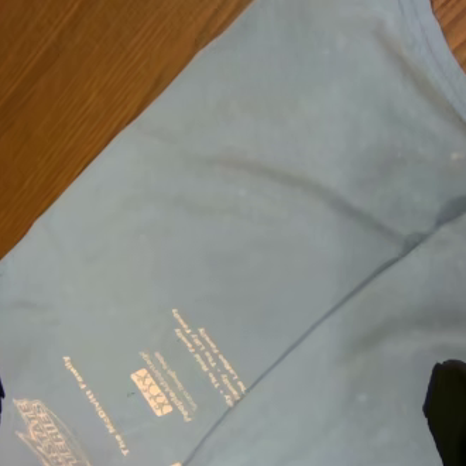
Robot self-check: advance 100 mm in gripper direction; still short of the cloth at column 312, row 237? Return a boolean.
true

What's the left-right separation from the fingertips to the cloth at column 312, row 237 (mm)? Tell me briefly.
It's 63 mm to the right.

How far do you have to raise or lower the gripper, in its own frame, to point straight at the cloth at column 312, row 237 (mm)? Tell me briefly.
Go 65 mm down.

